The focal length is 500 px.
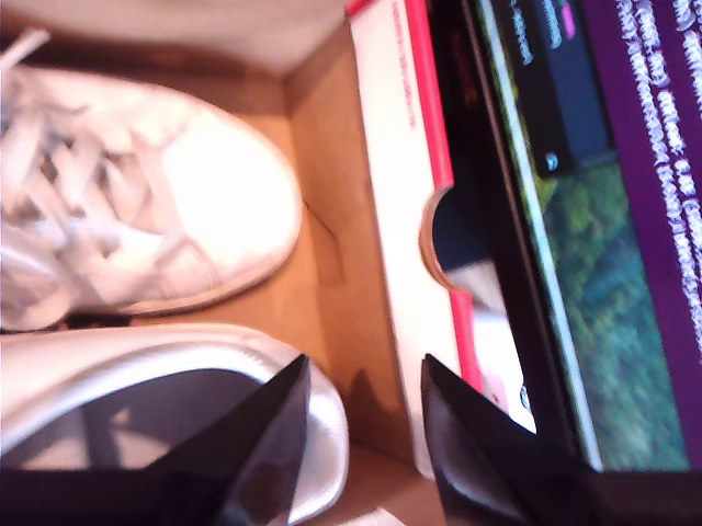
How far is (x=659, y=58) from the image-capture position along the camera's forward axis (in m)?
0.160

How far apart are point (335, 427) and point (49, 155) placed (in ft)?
0.407

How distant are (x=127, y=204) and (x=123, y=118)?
0.037 m

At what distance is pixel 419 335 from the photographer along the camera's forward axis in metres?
0.205

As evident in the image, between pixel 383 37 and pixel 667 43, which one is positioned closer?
pixel 667 43

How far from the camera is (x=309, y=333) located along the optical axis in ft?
0.908

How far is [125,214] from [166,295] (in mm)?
39

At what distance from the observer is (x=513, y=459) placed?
8.1 centimetres

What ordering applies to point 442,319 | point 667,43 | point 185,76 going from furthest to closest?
point 185,76, point 442,319, point 667,43

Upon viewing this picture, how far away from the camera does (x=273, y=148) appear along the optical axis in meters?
0.226

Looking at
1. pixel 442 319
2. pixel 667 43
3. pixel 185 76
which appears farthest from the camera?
pixel 185 76

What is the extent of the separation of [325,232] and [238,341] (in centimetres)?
9.9

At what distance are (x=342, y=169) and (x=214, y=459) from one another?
0.175 m

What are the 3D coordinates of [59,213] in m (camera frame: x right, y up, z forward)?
(-0.088, 0.015, 0.148)

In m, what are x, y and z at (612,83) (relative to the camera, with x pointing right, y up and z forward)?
(0.087, 0.062, 0.172)

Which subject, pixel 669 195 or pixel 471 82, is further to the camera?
pixel 471 82

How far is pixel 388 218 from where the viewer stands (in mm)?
211

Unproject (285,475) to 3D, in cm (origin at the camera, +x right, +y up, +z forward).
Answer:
(-1.5, -4.4, 10.4)

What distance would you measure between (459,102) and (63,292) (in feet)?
0.531

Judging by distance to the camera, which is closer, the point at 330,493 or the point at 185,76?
the point at 330,493

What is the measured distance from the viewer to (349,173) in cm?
23.3

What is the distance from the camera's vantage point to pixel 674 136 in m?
0.161

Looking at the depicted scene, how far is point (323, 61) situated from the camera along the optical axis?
23.6cm
